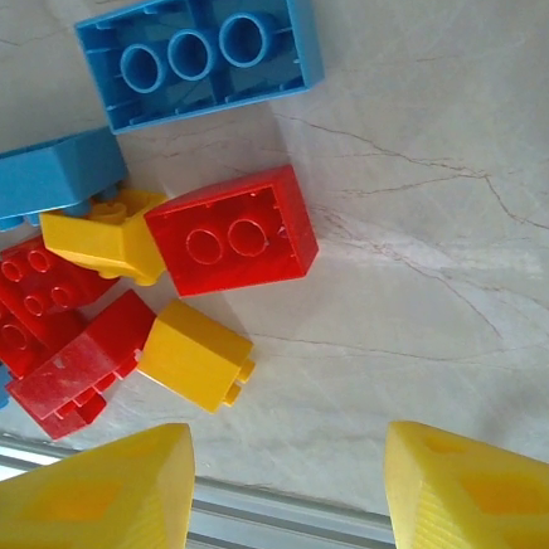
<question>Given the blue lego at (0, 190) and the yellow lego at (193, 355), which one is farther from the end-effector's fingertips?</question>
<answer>the blue lego</answer>
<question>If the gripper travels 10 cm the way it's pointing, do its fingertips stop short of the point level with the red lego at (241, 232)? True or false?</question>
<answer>false</answer>
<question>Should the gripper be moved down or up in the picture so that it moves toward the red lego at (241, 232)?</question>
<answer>up</answer>
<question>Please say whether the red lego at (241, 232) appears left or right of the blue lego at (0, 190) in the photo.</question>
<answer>right</answer>
